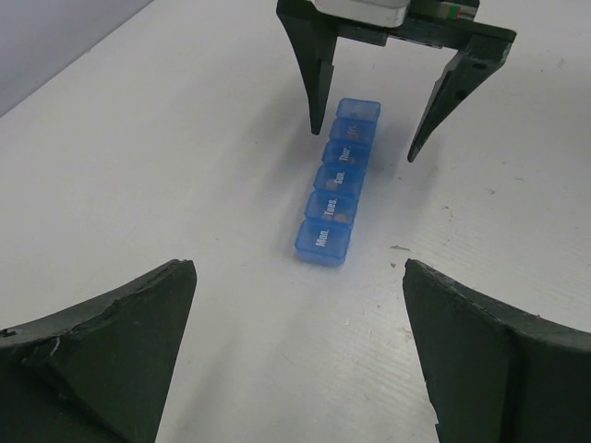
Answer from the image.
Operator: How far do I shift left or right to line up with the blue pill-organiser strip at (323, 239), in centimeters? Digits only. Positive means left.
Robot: -2.0
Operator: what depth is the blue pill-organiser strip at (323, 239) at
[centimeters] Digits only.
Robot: 27.4
